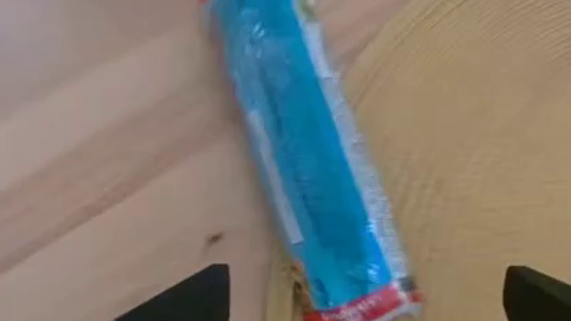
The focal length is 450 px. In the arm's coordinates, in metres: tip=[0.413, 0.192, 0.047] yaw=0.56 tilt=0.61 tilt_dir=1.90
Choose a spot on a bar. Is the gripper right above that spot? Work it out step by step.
Bar: at (313, 237)
Going straight down, the gripper lands at: (337, 303)
Offset right in the picture ≈ -0.009 m
Offset up in the picture ≈ 0.021 m
Picture right, in the arm's axes = (cos(yaw), sin(yaw)) = (cos(0.56), sin(0.56)) = (0.847, 0.531)
Picture up, in the arm's axes = (-sin(yaw), cos(yaw)) = (-0.531, 0.847)
Move = offset right × picture right + offset up × picture up = -0.009 × (0.847, 0.531) + 0.021 × (-0.531, 0.847) = (-0.019, 0.013) m
New position = tip + move = (0.413, 0.192) + (-0.019, 0.013) = (0.394, 0.205) m
Distance to move = √((-0.019)² + 0.013²) = 0.023 m
Lined up (within 0.02 m)? 0.023 ≥ 0.02, so no
